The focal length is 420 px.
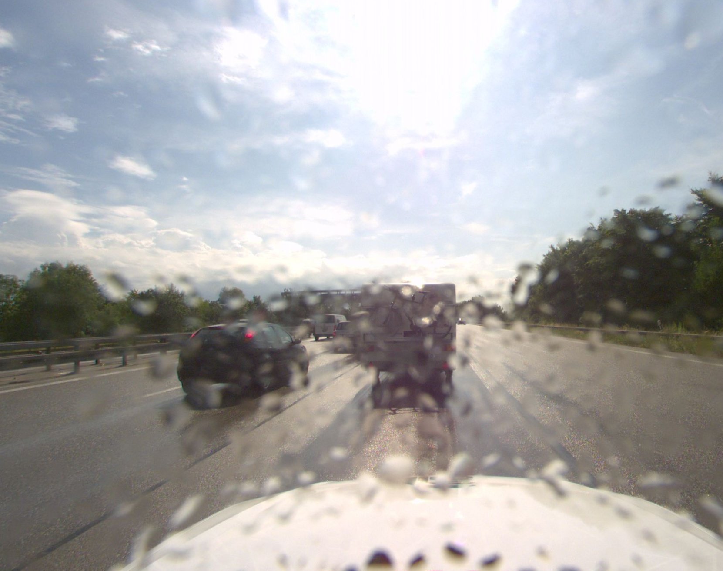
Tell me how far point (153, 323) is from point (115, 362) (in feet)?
144

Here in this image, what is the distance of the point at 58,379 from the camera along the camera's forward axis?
13.1 m

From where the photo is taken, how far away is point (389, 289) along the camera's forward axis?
358 inches

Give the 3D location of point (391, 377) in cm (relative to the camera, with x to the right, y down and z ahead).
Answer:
(72, 198, 908)

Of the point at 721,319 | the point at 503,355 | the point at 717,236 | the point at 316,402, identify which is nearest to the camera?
the point at 316,402

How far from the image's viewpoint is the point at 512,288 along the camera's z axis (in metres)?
68.3

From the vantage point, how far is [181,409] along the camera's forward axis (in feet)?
26.1

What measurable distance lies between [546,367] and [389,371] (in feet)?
17.5

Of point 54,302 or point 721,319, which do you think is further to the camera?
point 54,302

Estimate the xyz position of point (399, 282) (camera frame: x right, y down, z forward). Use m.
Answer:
(0.95, -0.05, 9.69)

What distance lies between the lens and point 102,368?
648 inches

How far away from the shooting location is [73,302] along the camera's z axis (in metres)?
46.8

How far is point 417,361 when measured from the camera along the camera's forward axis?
9.20m

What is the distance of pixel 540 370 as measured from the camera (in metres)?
11.1

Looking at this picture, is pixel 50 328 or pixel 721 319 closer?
pixel 721 319

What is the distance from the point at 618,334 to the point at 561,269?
22.2 m

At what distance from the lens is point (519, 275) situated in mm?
69339

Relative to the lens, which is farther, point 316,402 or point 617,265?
point 617,265

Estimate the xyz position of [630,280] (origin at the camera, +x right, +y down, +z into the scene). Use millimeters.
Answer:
(18816, -416, 26665)

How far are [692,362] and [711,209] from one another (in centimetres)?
1524

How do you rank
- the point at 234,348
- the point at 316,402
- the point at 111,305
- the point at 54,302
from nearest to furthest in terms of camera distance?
the point at 316,402 → the point at 234,348 → the point at 54,302 → the point at 111,305

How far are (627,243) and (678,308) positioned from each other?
6983 millimetres

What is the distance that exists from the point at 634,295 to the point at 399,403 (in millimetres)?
25953
